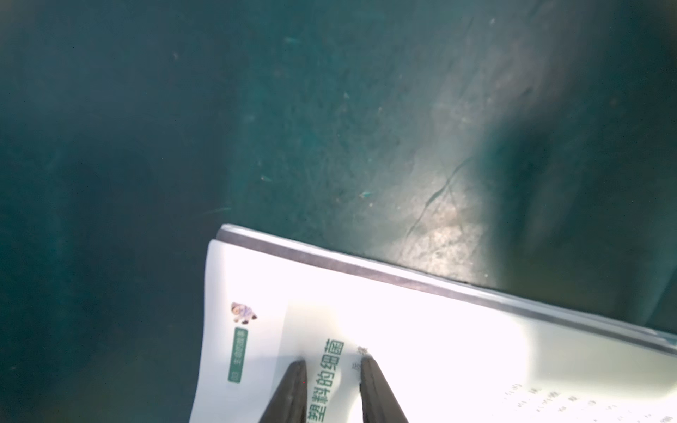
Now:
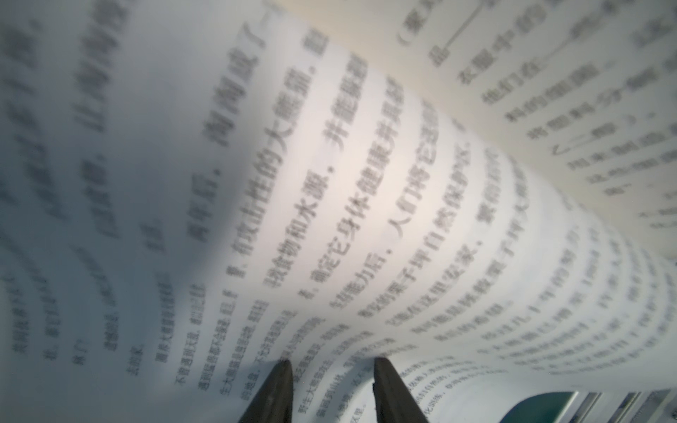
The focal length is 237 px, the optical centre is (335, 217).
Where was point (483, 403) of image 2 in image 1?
out of view
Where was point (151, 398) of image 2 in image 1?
out of view
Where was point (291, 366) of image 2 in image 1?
on the gripper
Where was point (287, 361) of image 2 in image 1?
on the gripper
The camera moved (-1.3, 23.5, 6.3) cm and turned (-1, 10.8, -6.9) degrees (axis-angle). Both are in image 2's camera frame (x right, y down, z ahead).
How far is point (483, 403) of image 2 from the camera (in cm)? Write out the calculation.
Match in image 1: out of view, so can't triangulate
Depth by eye ≈ 11.5 cm
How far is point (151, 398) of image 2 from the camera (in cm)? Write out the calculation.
Match in image 1: out of view, so can't triangulate
Depth by eye ≈ 8.5 cm
